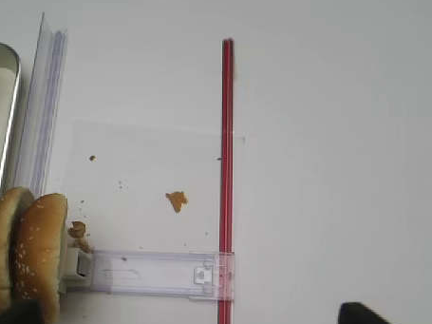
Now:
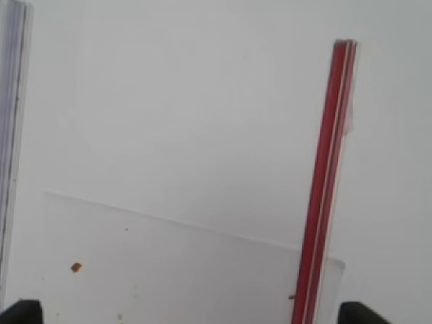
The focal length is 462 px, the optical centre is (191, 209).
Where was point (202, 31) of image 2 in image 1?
[157, 40]
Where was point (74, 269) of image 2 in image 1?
[91, 159]
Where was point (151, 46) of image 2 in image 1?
[131, 47]
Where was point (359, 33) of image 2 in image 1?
[234, 35]
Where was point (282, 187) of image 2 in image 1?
[206, 105]
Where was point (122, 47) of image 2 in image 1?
[116, 49]
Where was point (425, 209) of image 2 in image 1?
[281, 107]
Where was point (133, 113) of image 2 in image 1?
[123, 78]
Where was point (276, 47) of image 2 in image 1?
[195, 44]
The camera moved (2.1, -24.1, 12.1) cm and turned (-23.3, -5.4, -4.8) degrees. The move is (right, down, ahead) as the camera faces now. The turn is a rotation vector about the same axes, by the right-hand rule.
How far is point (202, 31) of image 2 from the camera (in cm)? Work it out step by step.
Same point in image 1: (157, 40)
Lens distortion: small
With the camera's turn undone = (157, 40) rotated by (23.3, 5.4, 4.8) degrees = (226, -228)
Disparity in y = -228 - 31 = -259 px
Pixels from centre = -228 - 209 = -437 px
Depth = (focal length × move down - pixels from centre × move ahead) / disparity = (462 × (-24.1) - (-437) × 12.1) / (-259) = (-11134.2 - (-5287.7)) / (-259) = -5846.5 / (-259) = 22.6 cm
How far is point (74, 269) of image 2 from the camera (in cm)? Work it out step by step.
Same point in image 1: (91, 159)
Lens distortion: small
With the camera's turn undone = (91, 159) rotated by (23.3, 5.4, 4.8) degrees = (139, -57)
Disparity in y = -57 - 269 = -326 px
Pixels from centre = -57 - 209 = -266 px
Depth = (focal length × move down - pixels from centre × move ahead) / disparity = (462 × (-24.1) - (-266) × 12.1) / (-326) = (-11134.2 - (-3218.6)) / (-326) = -7915.6 / (-326) = 24.3 cm
